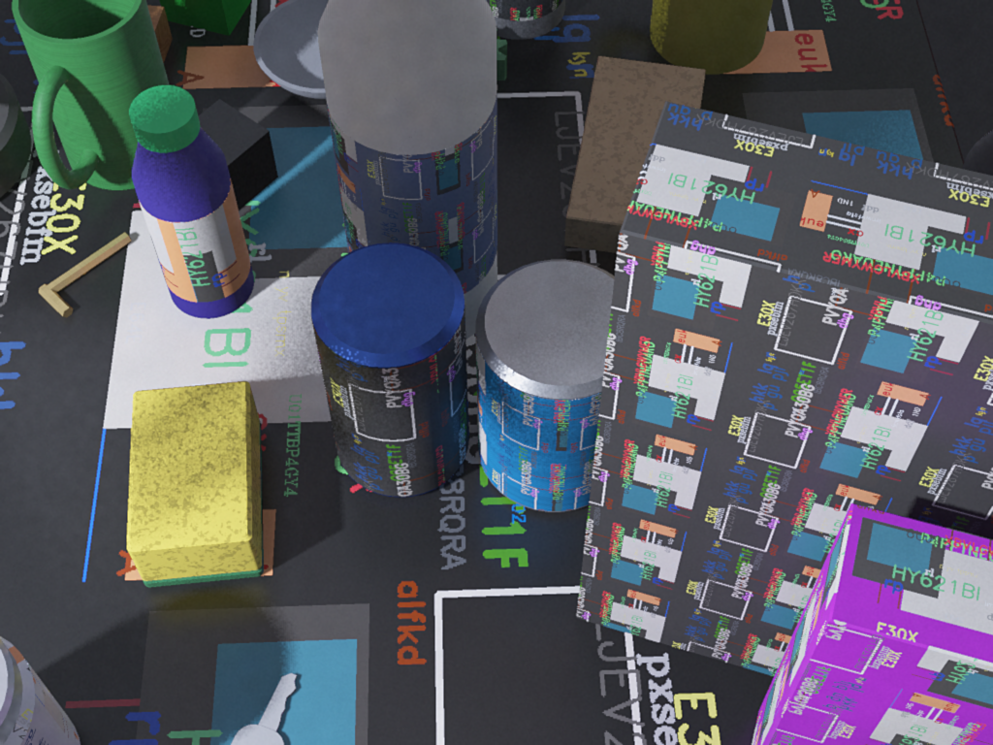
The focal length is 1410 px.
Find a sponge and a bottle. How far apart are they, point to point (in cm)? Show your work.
Sponge: at (196, 484), depth ≈ 64.5 cm
Bottle: at (189, 206), depth ≈ 67.0 cm
Gap across the image ≈ 13.1 cm
Depth gap = 67.0 - 64.5 = 2.5 cm
Straight-line distance = √(gap across the image² + depth gap²) = √(13.1² + 2.5²) = 13.3 cm
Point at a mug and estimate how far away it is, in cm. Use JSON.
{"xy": [88, 84], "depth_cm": 72.5}
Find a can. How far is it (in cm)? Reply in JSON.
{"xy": [542, 381], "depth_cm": 59.2}
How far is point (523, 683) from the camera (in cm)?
63.4
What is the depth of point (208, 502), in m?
0.640
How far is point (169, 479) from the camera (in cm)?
64.6
